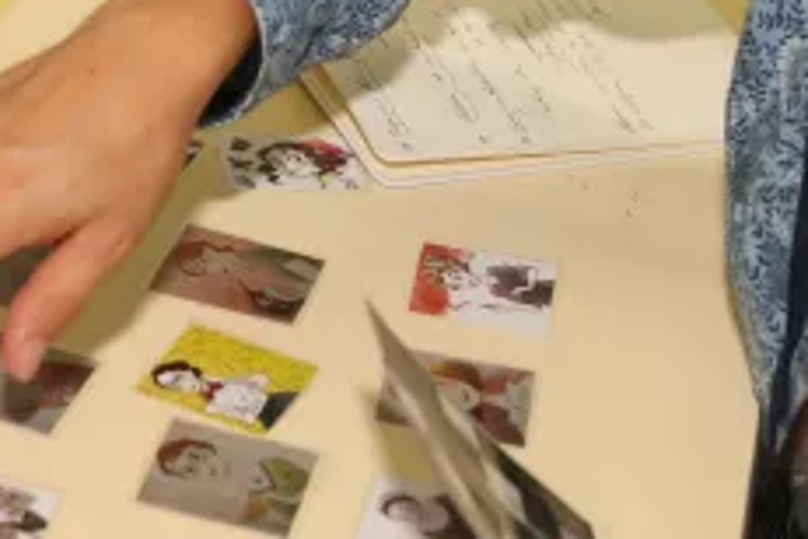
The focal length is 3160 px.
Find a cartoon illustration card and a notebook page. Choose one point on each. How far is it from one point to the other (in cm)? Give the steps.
Cartoon illustration card: at (498, 498), depth ≈ 102.3 cm
Notebook page: at (543, 68), depth ≈ 131.3 cm
Offset in the image plane ≈ 16.4 cm
Depth offset = 131.3 - 102.3 = 29.0 cm
Distance = √(offset in the image plane² + depth offset²) = √(16.4² + 29.0²) = 33.3 cm
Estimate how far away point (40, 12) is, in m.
1.32
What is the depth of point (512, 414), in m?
1.15
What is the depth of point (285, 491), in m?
1.12
